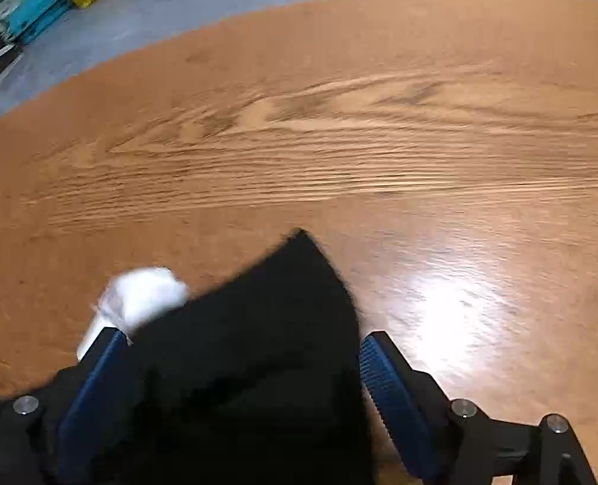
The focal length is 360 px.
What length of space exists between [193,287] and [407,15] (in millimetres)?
308

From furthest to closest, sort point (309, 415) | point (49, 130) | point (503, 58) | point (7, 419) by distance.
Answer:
point (49, 130), point (503, 58), point (309, 415), point (7, 419)

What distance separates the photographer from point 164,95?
1.047ft

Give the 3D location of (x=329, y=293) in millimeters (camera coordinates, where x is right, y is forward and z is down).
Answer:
(18, 209, 29)

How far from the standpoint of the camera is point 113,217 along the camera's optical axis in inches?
10.83

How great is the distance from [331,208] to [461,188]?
8.6 cm

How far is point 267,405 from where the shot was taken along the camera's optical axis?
0.180 m

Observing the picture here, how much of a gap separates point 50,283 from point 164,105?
0.652 feet

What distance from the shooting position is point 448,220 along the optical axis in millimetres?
210

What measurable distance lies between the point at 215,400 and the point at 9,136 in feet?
1.629

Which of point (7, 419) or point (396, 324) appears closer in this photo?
point (7, 419)

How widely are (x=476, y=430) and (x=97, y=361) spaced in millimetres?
101

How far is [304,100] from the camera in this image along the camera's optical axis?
0.272m

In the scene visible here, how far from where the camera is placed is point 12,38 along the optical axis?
1508mm

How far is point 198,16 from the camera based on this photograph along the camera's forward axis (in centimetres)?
110.7

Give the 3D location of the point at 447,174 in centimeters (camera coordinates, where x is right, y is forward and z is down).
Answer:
(9.7, 22.0, -4.3)

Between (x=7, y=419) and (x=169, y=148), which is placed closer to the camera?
(x=7, y=419)

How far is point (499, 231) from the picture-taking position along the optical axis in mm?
199

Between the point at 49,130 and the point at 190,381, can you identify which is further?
the point at 49,130

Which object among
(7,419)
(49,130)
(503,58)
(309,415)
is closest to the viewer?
(7,419)

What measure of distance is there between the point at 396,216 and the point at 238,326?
11.5 cm

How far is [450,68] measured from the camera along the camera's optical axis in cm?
25.3

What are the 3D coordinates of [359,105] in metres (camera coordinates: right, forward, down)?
(0.048, 0.258, -0.102)
